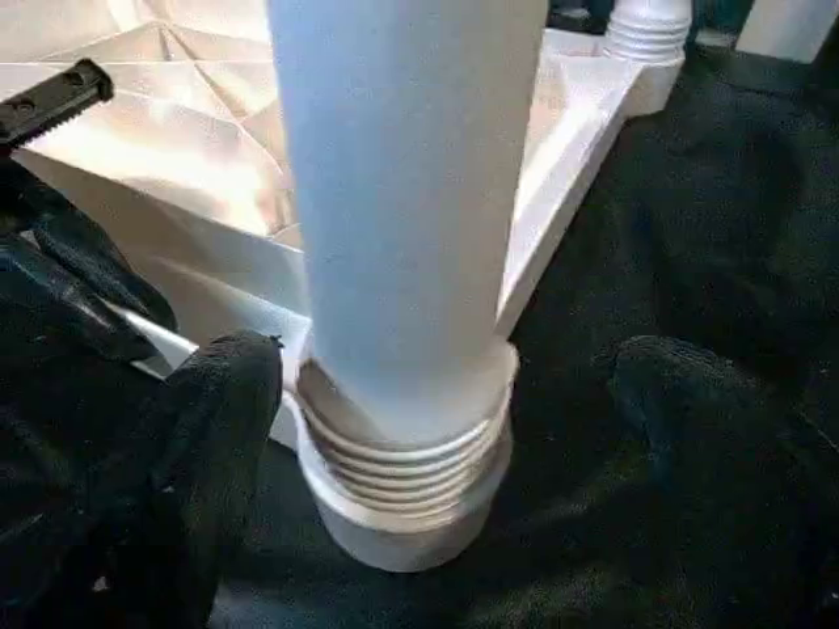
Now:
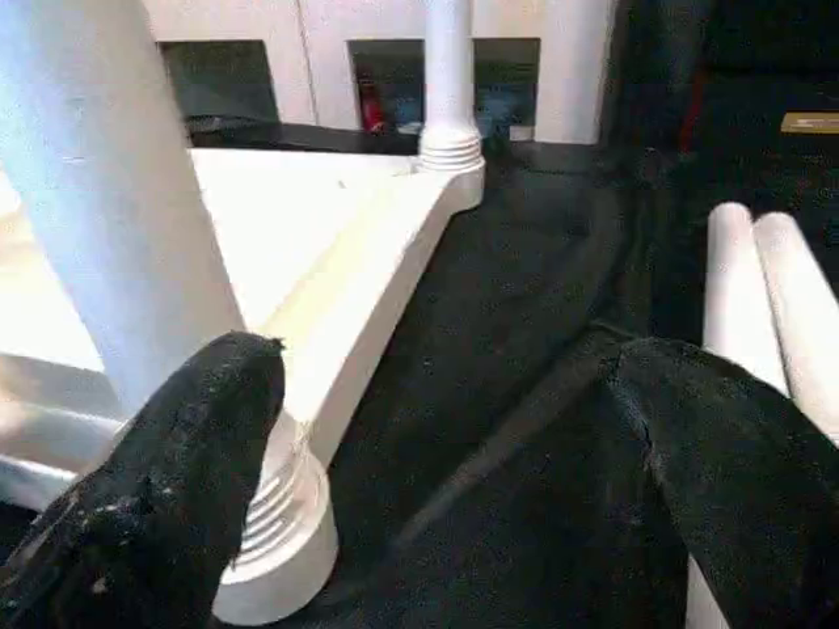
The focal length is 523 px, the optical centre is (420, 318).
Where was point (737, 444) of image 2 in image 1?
on the gripper
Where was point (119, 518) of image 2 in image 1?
on the gripper
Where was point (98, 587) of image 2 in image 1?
on the gripper
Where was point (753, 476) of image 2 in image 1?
on the gripper
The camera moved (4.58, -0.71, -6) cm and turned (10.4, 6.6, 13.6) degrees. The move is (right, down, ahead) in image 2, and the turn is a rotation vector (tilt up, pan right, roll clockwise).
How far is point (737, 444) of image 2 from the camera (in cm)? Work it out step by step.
Same point in image 1: it moves with the camera, so can't triangulate
Depth by eye ≈ 7.1 cm
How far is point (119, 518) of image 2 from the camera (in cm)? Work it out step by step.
Same point in image 1: it moves with the camera, so can't triangulate
Depth by eye ≈ 5.7 cm
